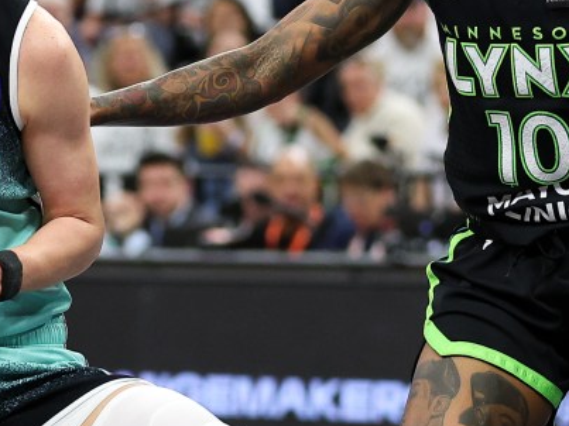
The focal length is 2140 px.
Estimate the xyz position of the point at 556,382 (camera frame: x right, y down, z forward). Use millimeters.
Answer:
(578, 361, 4583)

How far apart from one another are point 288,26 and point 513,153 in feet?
2.24

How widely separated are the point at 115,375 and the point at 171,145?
702 centimetres

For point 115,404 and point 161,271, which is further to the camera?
point 161,271

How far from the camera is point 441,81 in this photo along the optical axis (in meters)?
10.9

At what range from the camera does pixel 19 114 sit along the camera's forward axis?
14.2 ft

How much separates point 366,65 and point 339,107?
75cm

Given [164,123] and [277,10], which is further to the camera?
[277,10]

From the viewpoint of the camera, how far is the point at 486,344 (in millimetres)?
4529

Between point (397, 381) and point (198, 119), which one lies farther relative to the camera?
point (397, 381)

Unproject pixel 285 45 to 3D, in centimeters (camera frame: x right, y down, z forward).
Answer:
(0, -39, 493)

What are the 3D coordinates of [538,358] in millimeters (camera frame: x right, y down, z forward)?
(535, 308, 4549)

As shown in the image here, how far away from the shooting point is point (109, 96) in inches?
192

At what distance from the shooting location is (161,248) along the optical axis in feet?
33.1

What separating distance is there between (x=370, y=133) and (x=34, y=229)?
6.62m

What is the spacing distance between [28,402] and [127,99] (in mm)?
905

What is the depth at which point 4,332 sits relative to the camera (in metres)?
4.35

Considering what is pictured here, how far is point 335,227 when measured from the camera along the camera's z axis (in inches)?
393

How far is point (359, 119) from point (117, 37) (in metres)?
1.37

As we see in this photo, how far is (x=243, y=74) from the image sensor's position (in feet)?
16.2

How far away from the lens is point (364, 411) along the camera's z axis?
922 cm

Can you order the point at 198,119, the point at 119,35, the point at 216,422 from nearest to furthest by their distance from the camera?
the point at 216,422, the point at 198,119, the point at 119,35

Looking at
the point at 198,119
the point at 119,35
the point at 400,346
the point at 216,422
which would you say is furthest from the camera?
the point at 119,35
